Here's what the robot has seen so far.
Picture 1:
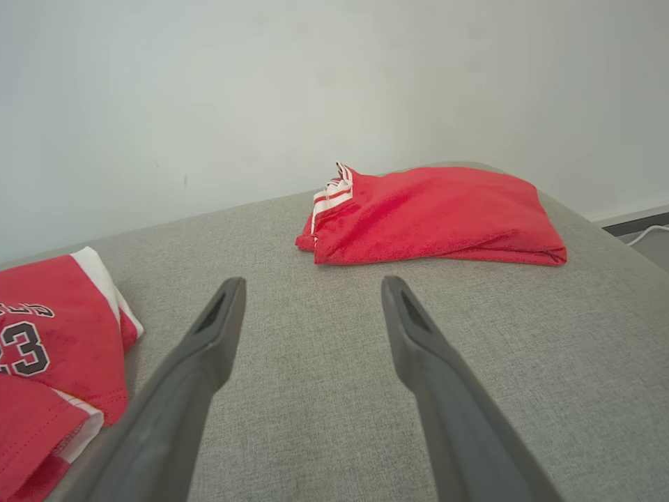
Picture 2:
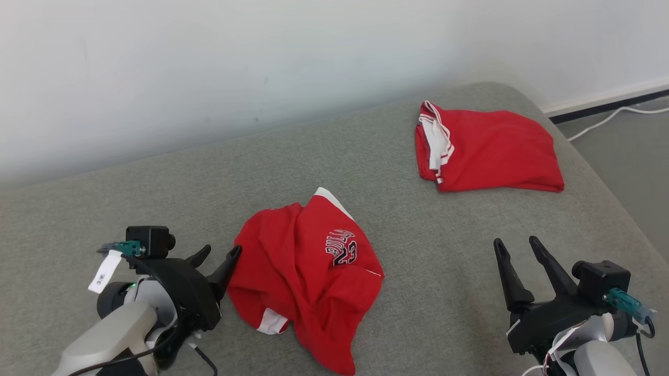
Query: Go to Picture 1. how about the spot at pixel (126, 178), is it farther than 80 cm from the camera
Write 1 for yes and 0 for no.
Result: 0
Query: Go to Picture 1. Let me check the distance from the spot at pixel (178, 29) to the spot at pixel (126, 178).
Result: 22.8 cm
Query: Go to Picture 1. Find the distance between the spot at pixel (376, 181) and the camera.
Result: 33.7 cm
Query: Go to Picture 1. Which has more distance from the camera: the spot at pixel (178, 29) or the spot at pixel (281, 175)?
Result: the spot at pixel (281, 175)
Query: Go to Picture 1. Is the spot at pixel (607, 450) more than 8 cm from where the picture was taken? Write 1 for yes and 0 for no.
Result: 1
